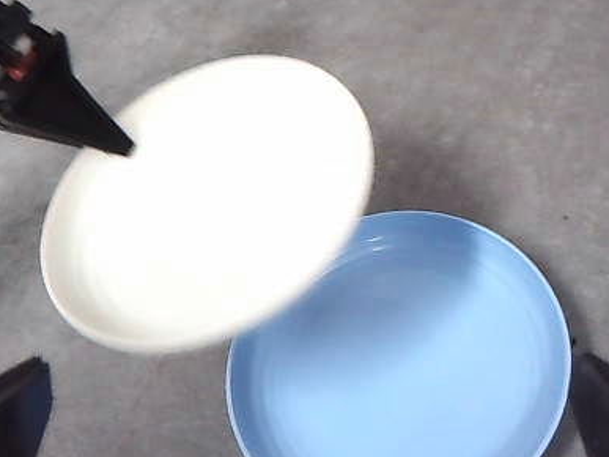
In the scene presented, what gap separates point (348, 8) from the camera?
645 millimetres

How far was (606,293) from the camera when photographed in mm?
419

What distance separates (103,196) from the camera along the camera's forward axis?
0.414m

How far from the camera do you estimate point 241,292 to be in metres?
0.356

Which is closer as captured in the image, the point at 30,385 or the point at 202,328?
the point at 30,385

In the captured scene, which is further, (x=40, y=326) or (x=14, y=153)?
(x=14, y=153)

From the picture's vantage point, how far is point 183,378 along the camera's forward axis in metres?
0.472

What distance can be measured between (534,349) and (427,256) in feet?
0.298

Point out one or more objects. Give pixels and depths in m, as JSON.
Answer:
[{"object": "speckled grey table", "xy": [581, 21], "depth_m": 0.549}, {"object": "blue plate", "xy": [400, 375], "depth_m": 0.424}]

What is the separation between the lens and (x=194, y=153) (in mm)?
413

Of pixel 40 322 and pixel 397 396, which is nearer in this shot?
pixel 397 396

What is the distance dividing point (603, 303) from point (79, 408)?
13.42 inches

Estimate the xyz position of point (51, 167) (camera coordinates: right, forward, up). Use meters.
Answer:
(-0.226, 0.636, 0.054)

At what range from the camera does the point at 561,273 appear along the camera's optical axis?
0.435m

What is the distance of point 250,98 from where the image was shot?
410mm

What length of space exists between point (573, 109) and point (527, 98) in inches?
1.34

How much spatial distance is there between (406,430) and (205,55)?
1.347ft

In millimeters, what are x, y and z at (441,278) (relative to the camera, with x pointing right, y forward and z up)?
(87, 452, -32)
